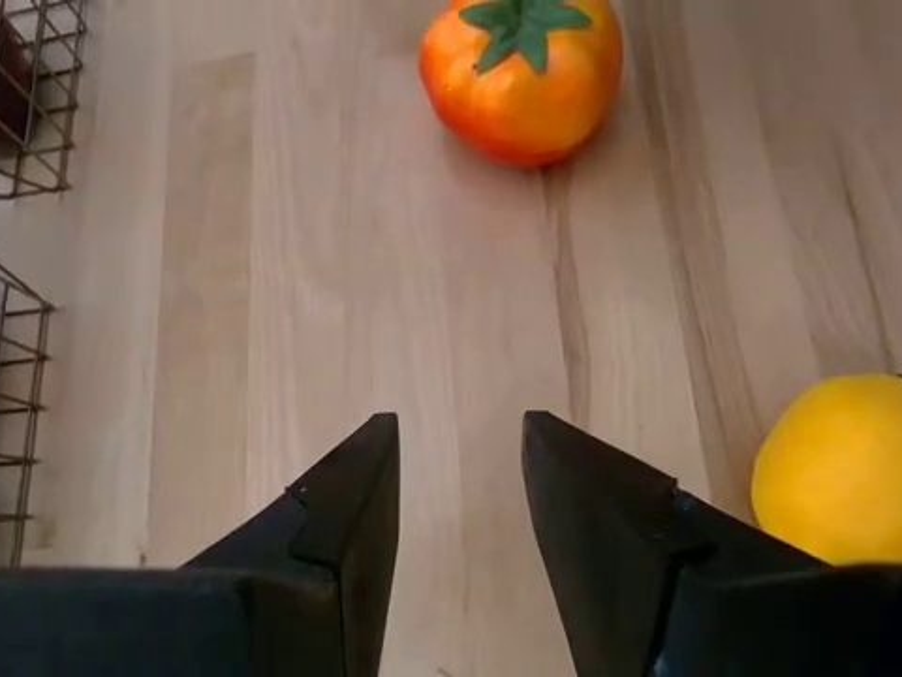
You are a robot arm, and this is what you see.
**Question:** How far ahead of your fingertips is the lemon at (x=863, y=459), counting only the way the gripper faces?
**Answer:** Approximately 2.4 inches.

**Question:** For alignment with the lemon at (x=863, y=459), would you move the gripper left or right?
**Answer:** For the lemon at (x=863, y=459), it's right.

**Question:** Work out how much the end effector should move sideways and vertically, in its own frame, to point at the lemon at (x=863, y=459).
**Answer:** Go 5.0 inches right and 1.5 inches down.

